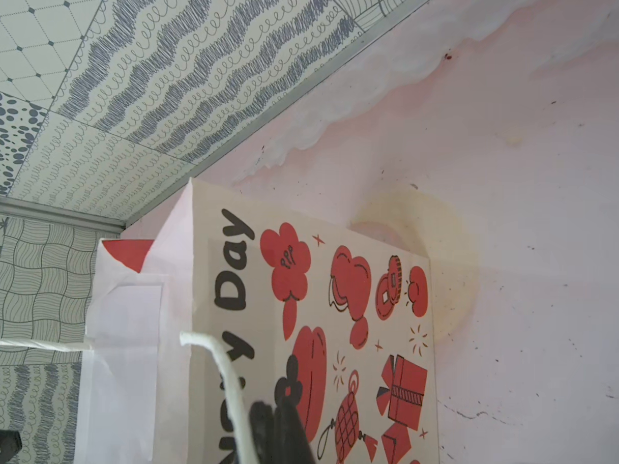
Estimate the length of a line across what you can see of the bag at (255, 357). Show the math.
Real span: about 27.2 cm
Endpoints: (85, 357), (433, 357)
Span in the image = 433 - 85 = 348 px
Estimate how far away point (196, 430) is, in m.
0.12
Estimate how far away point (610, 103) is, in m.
0.25
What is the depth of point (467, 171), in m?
0.32
